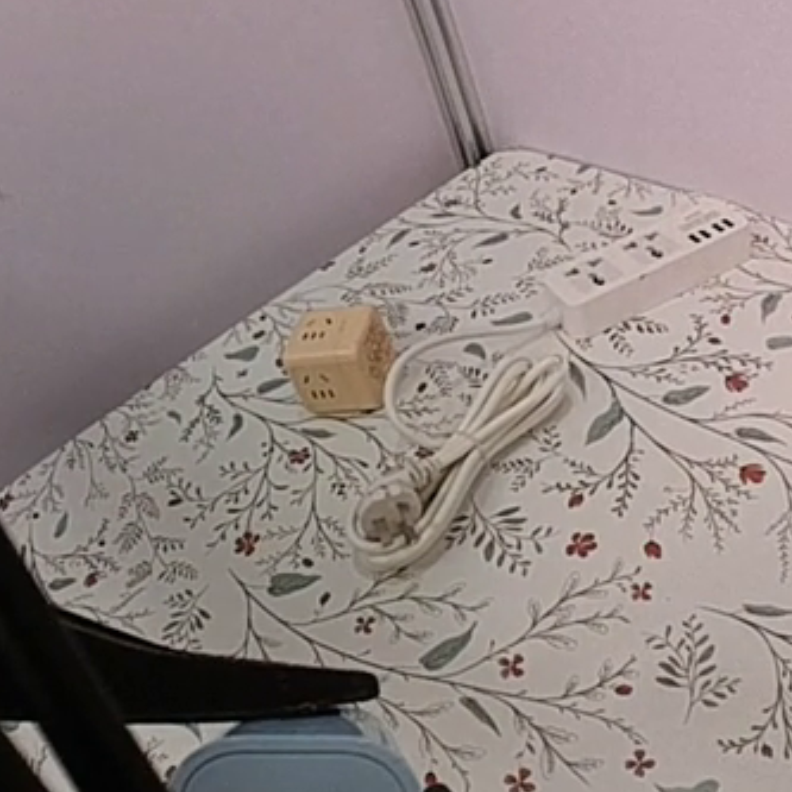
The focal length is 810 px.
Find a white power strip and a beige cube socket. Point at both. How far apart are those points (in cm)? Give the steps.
White power strip: pixel (664, 262), depth ≈ 50.6 cm
Beige cube socket: pixel (336, 357), depth ≈ 52.8 cm
Offset in the image plane ≈ 23.5 cm
Depth offset = 52.8 - 50.6 = 2.2 cm
Total distance = sqrt(offset in the image plane^2 + depth offset^2) = sqrt(23.5^2 + 2.2^2) = 23.6 cm
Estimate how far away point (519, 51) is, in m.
0.675
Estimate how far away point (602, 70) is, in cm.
60.5
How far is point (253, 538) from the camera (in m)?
0.509
